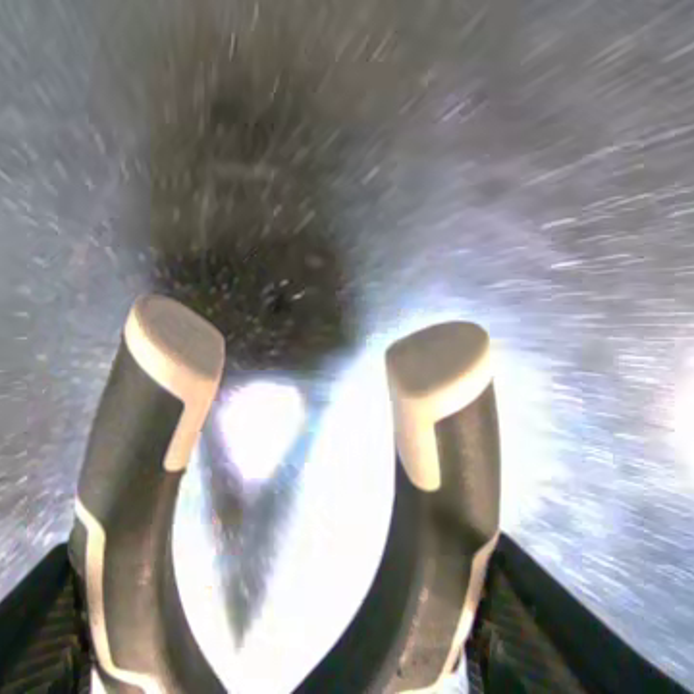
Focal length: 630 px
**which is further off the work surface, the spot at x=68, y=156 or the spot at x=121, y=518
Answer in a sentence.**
The one that's higher is the spot at x=121, y=518.

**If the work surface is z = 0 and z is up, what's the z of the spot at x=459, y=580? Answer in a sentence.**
The spot at x=459, y=580 is 0.049 m above the work surface.

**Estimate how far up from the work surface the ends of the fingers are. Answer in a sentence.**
The fingertips are 0.038 m off the work surface.

